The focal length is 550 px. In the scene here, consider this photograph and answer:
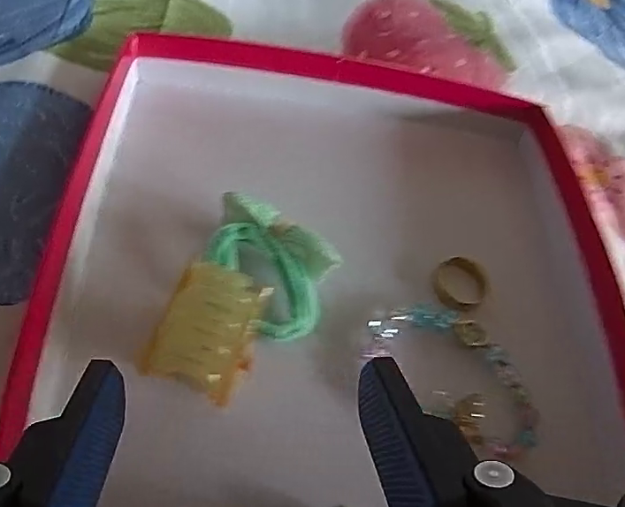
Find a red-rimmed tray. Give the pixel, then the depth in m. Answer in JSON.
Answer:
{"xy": [47, 281], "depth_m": 0.149}

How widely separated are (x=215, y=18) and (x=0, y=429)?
0.242 m

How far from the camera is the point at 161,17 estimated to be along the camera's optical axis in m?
0.261

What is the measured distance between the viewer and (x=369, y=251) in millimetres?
214

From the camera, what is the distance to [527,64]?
1.053 feet

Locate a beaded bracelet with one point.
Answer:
(462,378)

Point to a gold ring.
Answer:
[458, 281]

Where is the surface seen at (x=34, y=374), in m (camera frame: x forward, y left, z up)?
(0.139, 0.078, -0.035)

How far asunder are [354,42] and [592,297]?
0.619 feet

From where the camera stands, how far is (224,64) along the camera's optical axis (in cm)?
24.0

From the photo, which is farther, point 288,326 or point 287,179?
point 287,179

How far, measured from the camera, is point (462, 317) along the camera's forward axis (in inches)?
8.11

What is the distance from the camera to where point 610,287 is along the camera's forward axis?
20.3cm

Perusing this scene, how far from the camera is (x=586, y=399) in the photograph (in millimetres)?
194

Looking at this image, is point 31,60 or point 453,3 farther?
point 453,3

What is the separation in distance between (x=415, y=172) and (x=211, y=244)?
0.349 feet

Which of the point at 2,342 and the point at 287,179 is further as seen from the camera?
the point at 287,179

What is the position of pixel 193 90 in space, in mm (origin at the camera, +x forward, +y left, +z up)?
(239, 54, 75)

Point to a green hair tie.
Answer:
(277,259)

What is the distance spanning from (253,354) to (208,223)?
55 millimetres

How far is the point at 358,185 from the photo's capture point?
23.2cm
